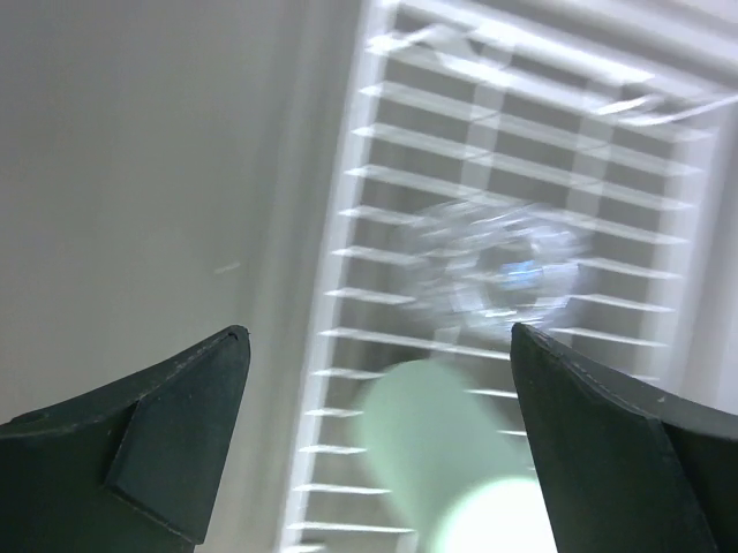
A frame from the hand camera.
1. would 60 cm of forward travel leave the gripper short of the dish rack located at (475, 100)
no
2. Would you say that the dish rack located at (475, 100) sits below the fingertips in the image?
No.
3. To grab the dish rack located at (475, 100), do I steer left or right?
The dish rack located at (475, 100)? right.
